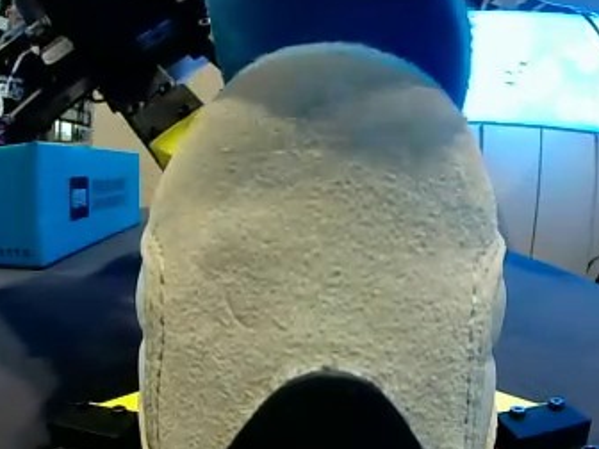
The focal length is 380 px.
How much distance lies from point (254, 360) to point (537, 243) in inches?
105.26

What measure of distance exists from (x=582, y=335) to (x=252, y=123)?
0.284m

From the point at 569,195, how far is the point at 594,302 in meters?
2.365

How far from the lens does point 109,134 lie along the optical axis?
2.442m

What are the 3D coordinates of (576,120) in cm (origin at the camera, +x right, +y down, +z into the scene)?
(136.3, -54.0, 145.1)

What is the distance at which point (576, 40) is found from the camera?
1380 millimetres

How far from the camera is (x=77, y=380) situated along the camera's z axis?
0.530 ft

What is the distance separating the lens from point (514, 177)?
2.160 metres

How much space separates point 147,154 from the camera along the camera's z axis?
8.019 feet

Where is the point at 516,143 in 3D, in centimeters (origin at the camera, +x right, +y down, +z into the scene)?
(139.3, -54.2, 211.7)

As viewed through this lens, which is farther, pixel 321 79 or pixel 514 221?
pixel 514 221

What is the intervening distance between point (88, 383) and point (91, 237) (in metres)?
0.379

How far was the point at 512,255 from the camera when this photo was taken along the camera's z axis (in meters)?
0.486

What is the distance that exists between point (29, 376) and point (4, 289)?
0.617ft

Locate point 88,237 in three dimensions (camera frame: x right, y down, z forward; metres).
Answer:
(-0.299, 0.016, 0.473)

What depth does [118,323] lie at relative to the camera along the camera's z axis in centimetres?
24.1

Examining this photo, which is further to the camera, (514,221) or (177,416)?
(514,221)

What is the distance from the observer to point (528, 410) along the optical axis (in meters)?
0.070

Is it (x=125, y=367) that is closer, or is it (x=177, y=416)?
(x=177, y=416)

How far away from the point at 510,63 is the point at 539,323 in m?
1.877

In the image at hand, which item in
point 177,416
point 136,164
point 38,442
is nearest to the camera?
point 177,416

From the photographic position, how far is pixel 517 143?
6.945 ft

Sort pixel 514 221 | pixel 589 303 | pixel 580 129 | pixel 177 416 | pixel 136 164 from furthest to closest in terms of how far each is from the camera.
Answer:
pixel 514 221, pixel 580 129, pixel 136 164, pixel 589 303, pixel 177 416
